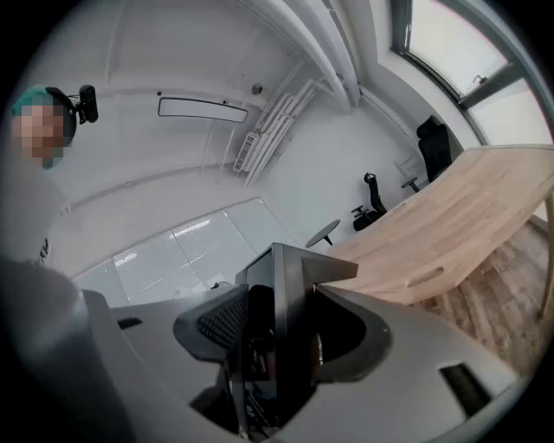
1. Kindly provide the distance between point (361, 182) and point (199, 154).
1) 7.51 meters 2) 4.95 meters 3) 3.27 meters
3
2. Kindly provide the distance between point (272, 120) and point (175, 137).
1) 1.83 meters 2) 0.89 meters
1
3. Kindly provide the distance between point (334, 146) and point (197, 184).
1) 2.95 meters 2) 0.31 meters 3) 0.66 meters 4) 1.40 meters
1
4. What depth does the camera see point (361, 182) at?
1) 2.15 meters 2) 4.72 meters
1
5. Work out how far point (272, 120) is from the camera's viewpoint.
1) 1.39 meters 2) 2.21 meters
2
